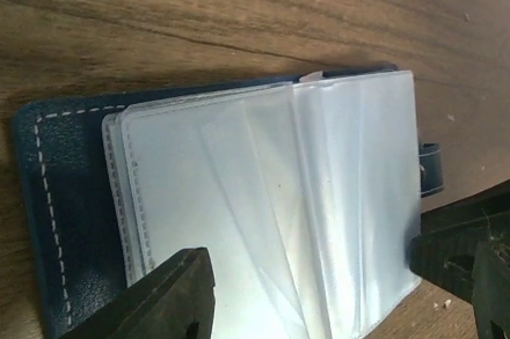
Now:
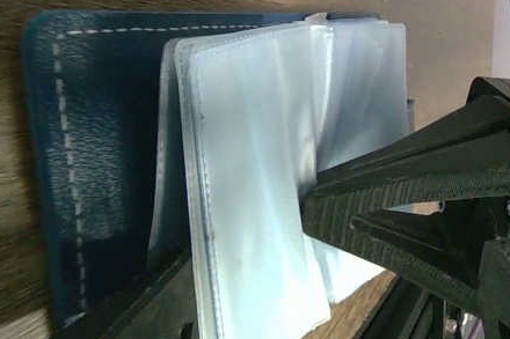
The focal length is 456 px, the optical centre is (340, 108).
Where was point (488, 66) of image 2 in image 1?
out of view
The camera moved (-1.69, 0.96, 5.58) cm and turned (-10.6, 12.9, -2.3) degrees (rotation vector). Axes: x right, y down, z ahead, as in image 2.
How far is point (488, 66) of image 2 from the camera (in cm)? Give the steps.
Match in image 1: out of view, so can't triangulate
Depth ≈ 60.6 cm
